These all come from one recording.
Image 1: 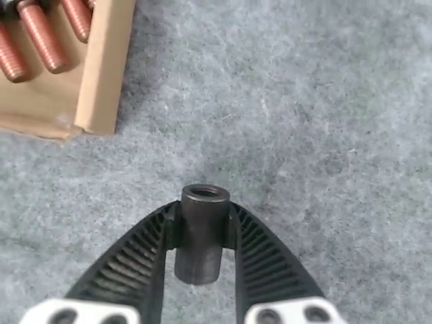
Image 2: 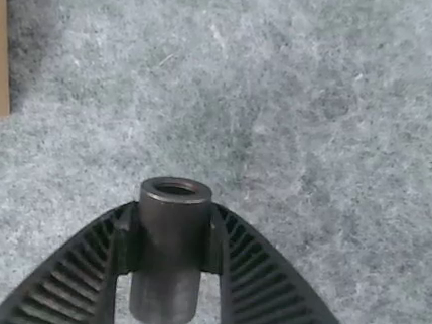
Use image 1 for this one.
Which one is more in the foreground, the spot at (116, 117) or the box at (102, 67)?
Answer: the box at (102, 67)
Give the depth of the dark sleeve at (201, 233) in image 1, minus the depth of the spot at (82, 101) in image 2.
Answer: -1.3 in
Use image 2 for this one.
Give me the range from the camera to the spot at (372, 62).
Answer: 5.9 in
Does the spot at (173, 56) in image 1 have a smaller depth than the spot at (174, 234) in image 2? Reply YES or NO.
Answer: NO
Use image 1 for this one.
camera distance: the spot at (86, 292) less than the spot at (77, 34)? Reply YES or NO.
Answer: YES
